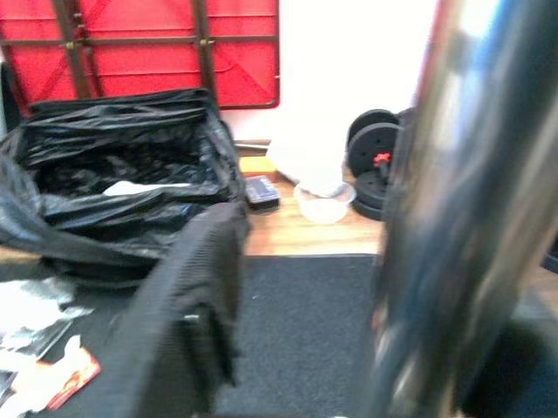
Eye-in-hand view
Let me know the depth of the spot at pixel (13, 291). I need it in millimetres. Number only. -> 717
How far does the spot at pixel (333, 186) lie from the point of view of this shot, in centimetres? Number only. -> 105.8
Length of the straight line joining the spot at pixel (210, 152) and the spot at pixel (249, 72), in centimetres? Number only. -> 48.6
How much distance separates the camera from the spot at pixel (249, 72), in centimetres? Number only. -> 115.8
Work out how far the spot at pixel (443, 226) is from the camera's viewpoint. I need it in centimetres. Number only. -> 6.9
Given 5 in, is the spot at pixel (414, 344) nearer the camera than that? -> Yes
